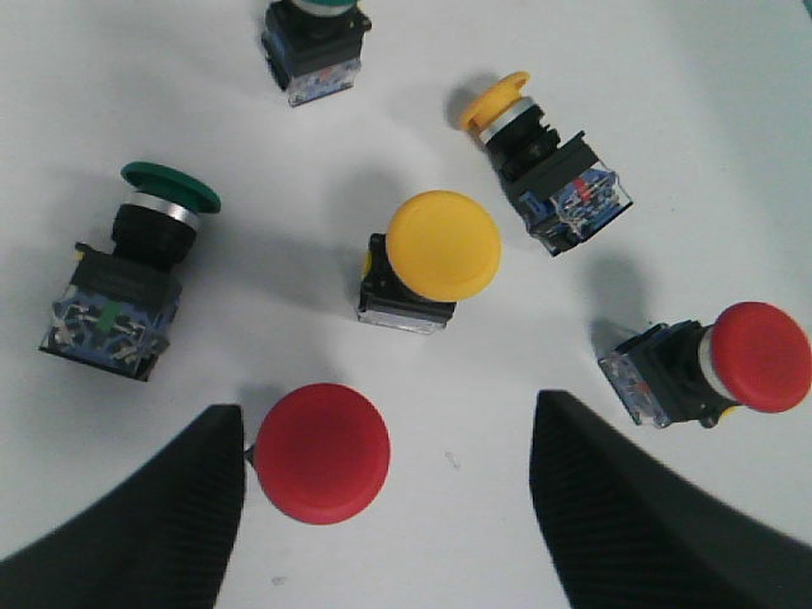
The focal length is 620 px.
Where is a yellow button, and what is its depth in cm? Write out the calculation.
Position in the image: (444, 246)
Endpoints: (387, 246), (500, 246)
Size in pixels = 500 - 387 = 113 px
True size ≈ 3.7 cm
Distance = focal length * true size / size in pixels = 620 * 3.7 / 113 = 20.3 cm
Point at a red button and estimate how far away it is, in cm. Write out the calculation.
Position in the image: (322, 440)
Endpoints: (274, 502), (371, 405)
Size in pixels = sqrt((371 - 274)^2 + (502 - 405)^2) = 137 px
True size ≈ 3.8 cm
Distance = focal length * true size / size in pixels = 620 * 3.8 / 137 = 17.2 cm
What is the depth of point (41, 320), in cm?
23.9
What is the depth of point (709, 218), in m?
0.32
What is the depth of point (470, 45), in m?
0.31
